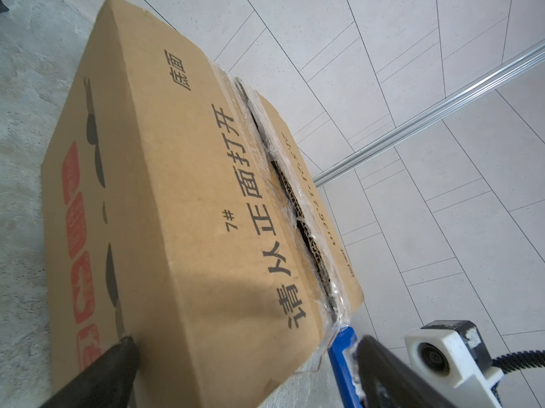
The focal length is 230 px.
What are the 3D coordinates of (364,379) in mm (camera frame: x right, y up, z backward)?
(35, -63, -88)

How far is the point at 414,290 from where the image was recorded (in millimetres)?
675

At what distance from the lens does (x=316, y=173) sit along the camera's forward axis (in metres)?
0.92

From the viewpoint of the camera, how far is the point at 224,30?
0.45 metres

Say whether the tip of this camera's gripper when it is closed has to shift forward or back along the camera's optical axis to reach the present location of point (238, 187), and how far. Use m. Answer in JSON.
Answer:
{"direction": "forward", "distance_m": 0.042}

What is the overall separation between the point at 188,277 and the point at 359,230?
2.602ft

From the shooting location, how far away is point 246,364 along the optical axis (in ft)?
0.28

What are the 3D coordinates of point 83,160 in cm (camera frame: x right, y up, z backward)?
(-12.3, 2.6, -13.6)

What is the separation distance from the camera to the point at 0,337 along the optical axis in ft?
0.46

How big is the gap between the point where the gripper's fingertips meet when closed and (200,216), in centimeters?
5.6

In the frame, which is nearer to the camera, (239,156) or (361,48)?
(239,156)

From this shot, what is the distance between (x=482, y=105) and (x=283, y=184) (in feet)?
2.65

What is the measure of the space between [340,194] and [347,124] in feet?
0.79

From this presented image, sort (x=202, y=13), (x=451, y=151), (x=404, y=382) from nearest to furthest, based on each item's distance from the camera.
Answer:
(x=404, y=382) < (x=202, y=13) < (x=451, y=151)

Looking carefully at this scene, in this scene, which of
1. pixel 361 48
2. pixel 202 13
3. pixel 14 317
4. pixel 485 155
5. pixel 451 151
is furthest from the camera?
pixel 451 151

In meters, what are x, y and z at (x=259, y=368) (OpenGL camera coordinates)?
(-0.006, -0.063, -0.088)

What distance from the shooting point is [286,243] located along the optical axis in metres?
0.14

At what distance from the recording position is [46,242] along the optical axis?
7.15 inches

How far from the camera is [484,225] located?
63.7 cm

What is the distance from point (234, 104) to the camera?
17.6cm

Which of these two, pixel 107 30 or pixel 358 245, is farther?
pixel 358 245

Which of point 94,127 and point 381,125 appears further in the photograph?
point 381,125

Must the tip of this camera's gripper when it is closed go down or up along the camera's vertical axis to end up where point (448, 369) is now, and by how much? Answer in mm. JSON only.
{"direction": "down", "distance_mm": 56}

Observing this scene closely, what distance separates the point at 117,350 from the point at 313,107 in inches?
26.37

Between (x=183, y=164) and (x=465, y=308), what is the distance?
76.8 cm

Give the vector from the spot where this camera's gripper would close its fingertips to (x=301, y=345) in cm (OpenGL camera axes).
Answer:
(2.6, -1.0, -2.2)

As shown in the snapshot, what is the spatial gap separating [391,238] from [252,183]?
0.72 m
